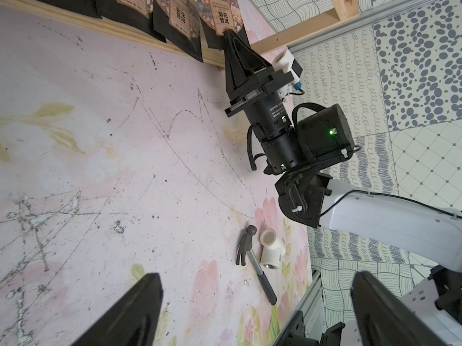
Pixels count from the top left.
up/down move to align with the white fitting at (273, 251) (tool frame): down: 26 cm
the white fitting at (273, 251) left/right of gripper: right
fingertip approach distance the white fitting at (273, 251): 25 cm
